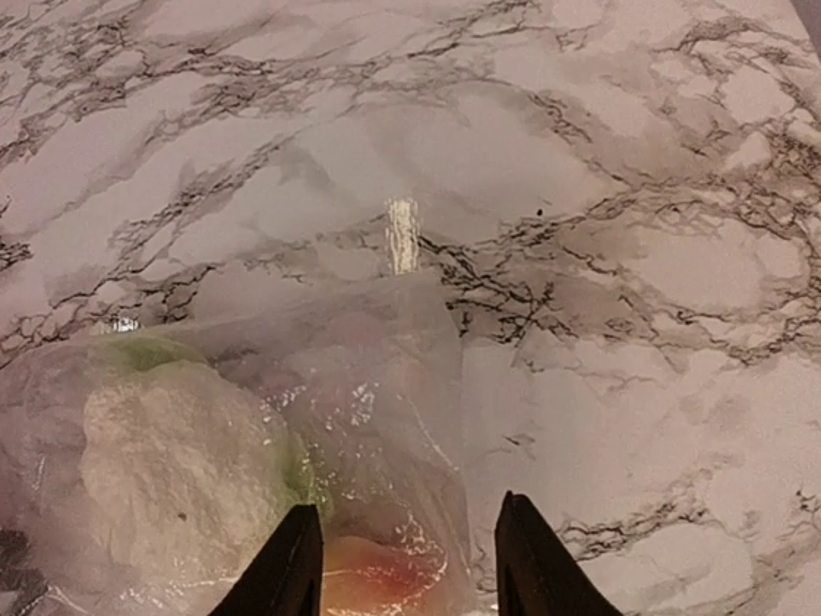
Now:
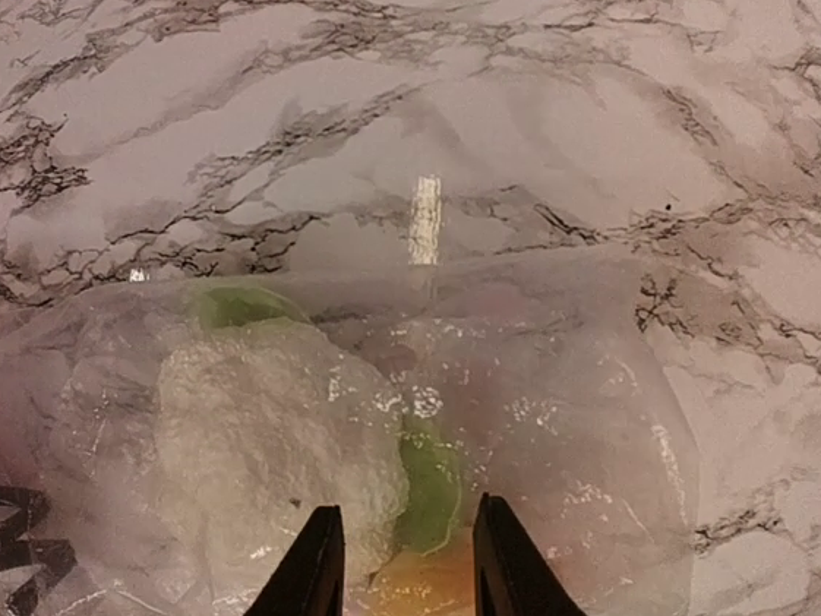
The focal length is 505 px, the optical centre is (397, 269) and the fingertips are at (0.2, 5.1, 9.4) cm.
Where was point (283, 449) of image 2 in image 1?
[167, 471]
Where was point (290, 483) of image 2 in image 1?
[176, 500]
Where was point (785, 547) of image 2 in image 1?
[716, 538]
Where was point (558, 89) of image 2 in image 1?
[422, 116]
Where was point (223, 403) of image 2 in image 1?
[121, 436]
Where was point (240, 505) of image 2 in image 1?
[136, 520]
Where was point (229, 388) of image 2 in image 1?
[125, 423]
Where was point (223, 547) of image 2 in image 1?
[125, 556]
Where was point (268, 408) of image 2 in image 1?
[155, 438]
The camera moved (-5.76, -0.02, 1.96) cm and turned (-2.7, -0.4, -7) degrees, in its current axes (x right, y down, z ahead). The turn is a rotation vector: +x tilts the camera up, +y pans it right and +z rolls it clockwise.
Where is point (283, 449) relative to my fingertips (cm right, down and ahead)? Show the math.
In image 1: (167, 471)
Lens distortion: too large to triangulate
Estimated depth ≈ 15.5 cm
Right of the camera ≈ -3.7 cm
Down from the camera ≈ 5.9 cm
Offset = (right, down, depth) − fingertips = (-3.7, 5.9, 15.5) − (0.2, 5.1, 9.4) = (-3.9, 0.8, 6.1) cm
Is that point where the fingertips would close? no
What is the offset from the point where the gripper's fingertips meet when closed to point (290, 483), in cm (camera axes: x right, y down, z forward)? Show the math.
In image 1: (176, 500)
Lens distortion: too large to triangulate
Estimated depth ≈ 15.0 cm
Right of the camera ≈ -3.4 cm
Down from the camera ≈ 6.9 cm
Offset = (right, down, depth) − fingertips = (-3.4, 6.9, 15.0) − (0.2, 5.1, 9.4) = (-3.6, 1.8, 5.6) cm
Is that point where the fingertips would close? no
